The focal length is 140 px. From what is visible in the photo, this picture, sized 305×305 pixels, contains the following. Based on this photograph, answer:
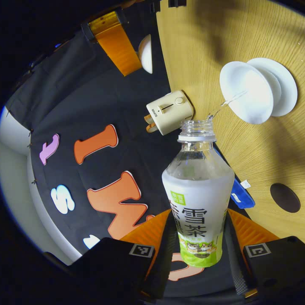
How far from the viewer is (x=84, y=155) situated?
671 millimetres

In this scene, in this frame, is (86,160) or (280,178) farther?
(86,160)

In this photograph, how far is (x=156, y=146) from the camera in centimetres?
60.4

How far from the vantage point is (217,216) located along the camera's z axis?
86 millimetres

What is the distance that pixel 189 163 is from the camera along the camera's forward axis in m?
0.090

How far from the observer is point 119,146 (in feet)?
2.112

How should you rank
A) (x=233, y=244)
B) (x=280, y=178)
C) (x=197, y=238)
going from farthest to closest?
(x=280, y=178) → (x=197, y=238) → (x=233, y=244)

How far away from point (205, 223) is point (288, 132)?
202mm

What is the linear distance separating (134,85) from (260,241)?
76.4cm

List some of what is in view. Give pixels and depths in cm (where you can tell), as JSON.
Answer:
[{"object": "open teacup", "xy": [246, 92]}, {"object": "water bottle", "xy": [198, 199]}, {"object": "dark coaster", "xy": [285, 198], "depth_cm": 17.7}]

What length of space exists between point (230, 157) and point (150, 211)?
0.395m

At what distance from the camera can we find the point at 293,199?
14.9 centimetres

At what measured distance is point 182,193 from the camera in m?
0.085

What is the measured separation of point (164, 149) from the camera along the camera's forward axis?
0.592 metres

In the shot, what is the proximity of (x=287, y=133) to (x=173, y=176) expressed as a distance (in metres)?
0.204

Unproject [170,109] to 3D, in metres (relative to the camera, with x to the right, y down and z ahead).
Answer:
(0.058, -0.181, 0.480)

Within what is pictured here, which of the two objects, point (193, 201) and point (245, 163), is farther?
point (245, 163)

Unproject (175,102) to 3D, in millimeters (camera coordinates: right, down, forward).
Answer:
(77, -217, 470)
